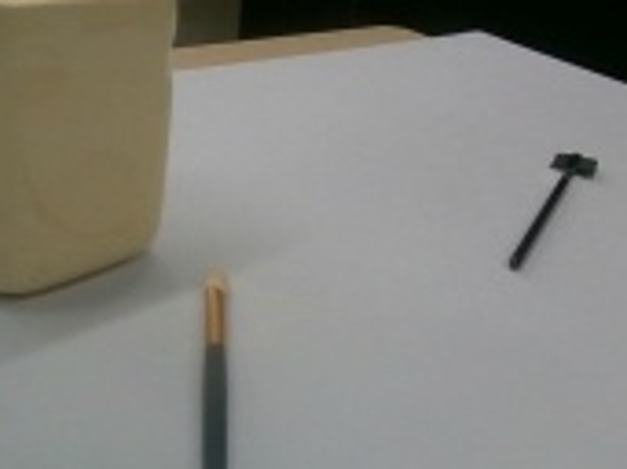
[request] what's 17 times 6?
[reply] it's 102
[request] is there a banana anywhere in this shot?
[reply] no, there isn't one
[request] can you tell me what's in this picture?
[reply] a cream container, a thin grey-handled item with a coppery tip and a small black hammer-shaped item are on a pale white surface.
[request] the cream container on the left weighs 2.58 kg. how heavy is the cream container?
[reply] it weighs 2.58 kg.
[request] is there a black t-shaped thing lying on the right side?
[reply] yes, a small black t-shaped item is lying on the right.
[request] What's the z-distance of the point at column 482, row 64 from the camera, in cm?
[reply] 66.9 centimeters
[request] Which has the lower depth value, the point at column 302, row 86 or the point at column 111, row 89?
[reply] the point at column 111, row 89
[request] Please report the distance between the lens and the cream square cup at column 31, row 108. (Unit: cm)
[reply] 24.9 centimeters
